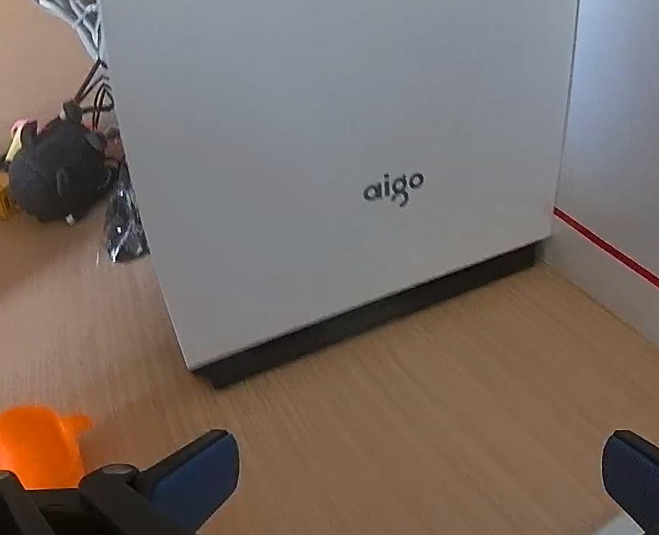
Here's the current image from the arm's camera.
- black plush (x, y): column 55, row 175
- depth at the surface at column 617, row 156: 233 mm
